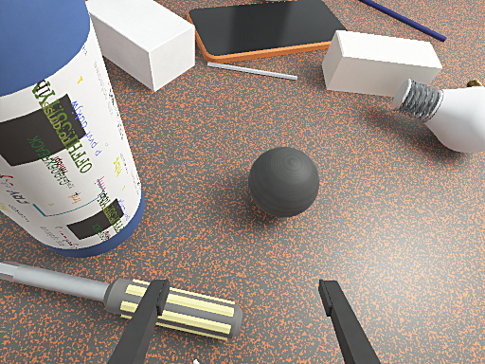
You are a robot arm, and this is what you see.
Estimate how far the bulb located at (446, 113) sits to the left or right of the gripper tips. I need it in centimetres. Right by 14.6 cm
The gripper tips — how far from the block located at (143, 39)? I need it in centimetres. 17.9 cm
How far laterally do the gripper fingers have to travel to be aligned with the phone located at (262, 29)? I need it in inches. Right by 0.7 in
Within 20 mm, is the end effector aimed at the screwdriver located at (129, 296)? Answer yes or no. No
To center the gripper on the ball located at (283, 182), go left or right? Right
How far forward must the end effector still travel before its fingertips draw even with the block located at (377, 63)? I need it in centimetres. 15.5 cm
